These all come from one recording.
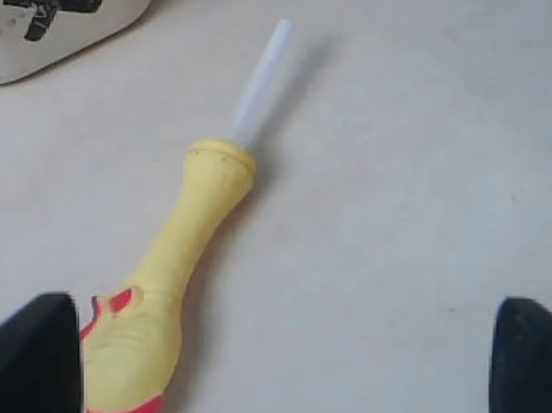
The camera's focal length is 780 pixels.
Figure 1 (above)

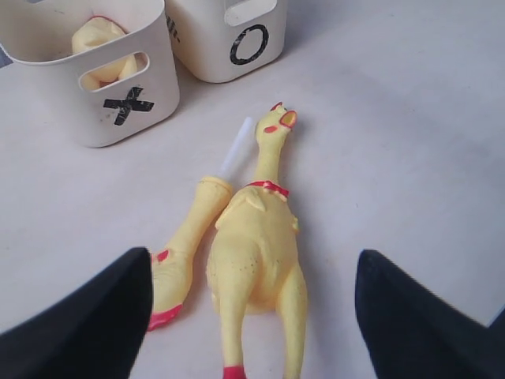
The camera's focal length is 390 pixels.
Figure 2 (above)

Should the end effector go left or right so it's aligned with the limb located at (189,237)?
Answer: For the limb located at (189,237), it's left.
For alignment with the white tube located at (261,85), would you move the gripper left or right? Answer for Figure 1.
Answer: It's left for the white tube located at (261,85).
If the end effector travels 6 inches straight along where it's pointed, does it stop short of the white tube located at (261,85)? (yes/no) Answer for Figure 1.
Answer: Yes
